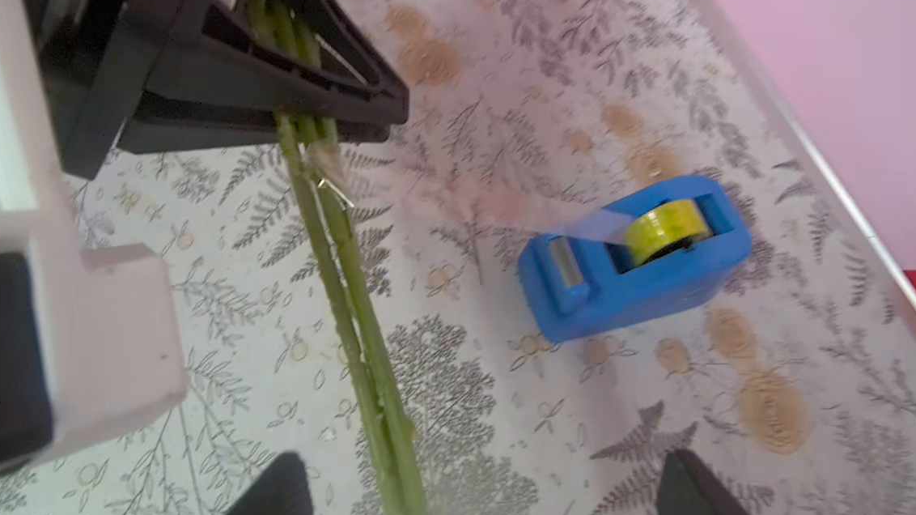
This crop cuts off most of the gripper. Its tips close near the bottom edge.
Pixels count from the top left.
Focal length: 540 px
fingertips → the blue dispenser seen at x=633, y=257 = 209mm
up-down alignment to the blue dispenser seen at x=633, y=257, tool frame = 75mm down
